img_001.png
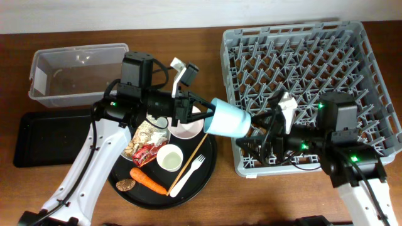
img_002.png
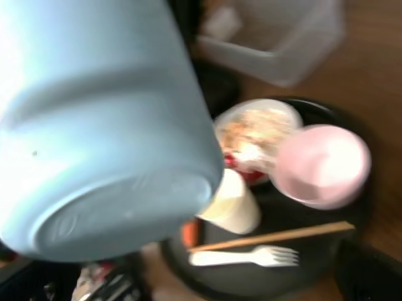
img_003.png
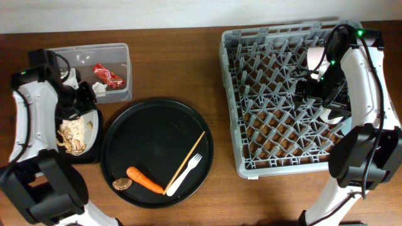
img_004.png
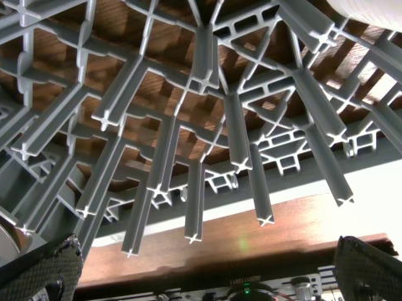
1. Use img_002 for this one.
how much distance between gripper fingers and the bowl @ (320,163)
About 35.3 cm.
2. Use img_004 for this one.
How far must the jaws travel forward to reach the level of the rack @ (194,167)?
About 14.6 cm.
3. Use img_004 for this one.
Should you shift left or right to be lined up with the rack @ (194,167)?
Left.
